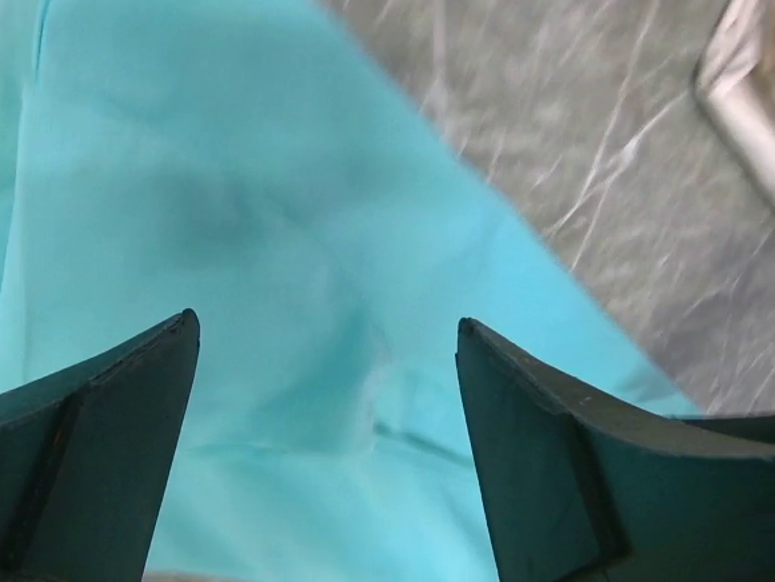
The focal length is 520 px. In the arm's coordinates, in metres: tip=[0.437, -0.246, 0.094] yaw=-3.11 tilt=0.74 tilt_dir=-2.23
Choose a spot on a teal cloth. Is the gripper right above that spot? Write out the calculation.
Teal cloth: at (228, 208)
Where the gripper would land: (233, 248)
Offset right in the image ≈ -0.001 m
Offset up in the image ≈ 0.017 m
Image right, in the arm's axes = (cos(yaw), sin(yaw)) = (cos(-3.11), sin(-3.11)) = (-1.000, -0.032)
Image up, in the arm's axes = (-sin(yaw), cos(yaw)) = (0.032, -1.000)
Move = offset right × image right + offset up × image up = -0.001 × (-1.000, -0.032) + 0.017 × (0.032, -1.000) = (0.002, -0.017) m
New position = tip + move = (0.437, -0.246) + (0.002, -0.017) = (0.439, -0.263) m
Length of the move = √(0.002² + (-0.017)²) = 0.017 m
Lined up (within 0.02 m)? 0.017 < 0.02, so yes
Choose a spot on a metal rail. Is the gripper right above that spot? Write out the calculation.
Metal rail: at (742, 75)
Where the gripper would land: (233, 248)
Offset right in the image ≈ 0.301 m
Offset up in the image ≈ 0.075 m
Image right, in the arm's axes = (cos(yaw), sin(yaw)) = (cos(-3.11), sin(-3.11)) = (-1.000, -0.032)
Image up, in the arm's axes = (-sin(yaw), cos(yaw)) = (0.032, -1.000)
Move = offset right × image right + offset up × image up = 0.301 × (-1.000, -0.032) + 0.075 × (0.032, -1.000) = (-0.299, -0.085) m
New position = tip + move = (0.437, -0.246) + (-0.299, -0.085) = (0.138, -0.331) m
Length of the move = √((-0.299)² + (-0.085)²) = 0.311 m
Lined up (within 0.02 m)? 0.311 ≥ 0.02, so no
